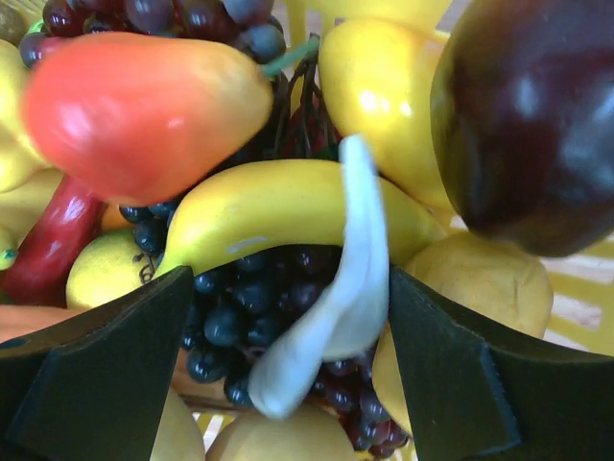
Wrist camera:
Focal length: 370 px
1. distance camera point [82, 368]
75 millimeters.
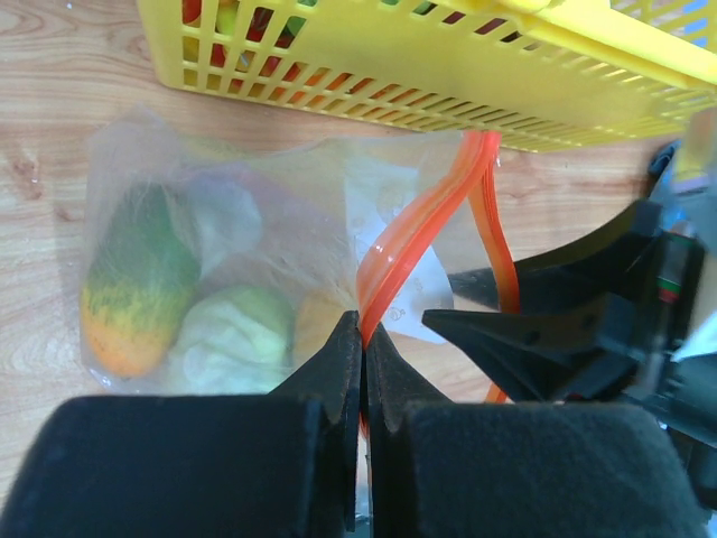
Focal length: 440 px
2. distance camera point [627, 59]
199 millimeters.
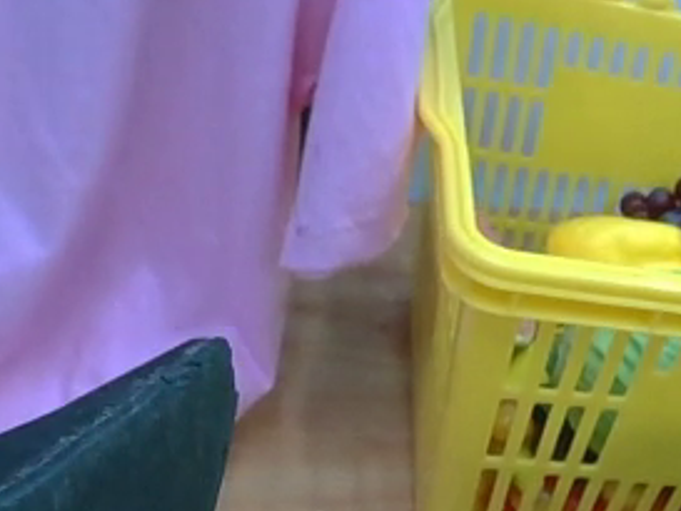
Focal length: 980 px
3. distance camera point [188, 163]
501 millimeters.
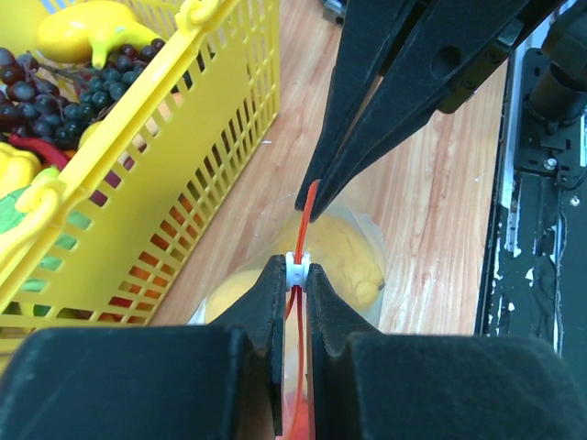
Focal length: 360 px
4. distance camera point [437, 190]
431 millimeters.
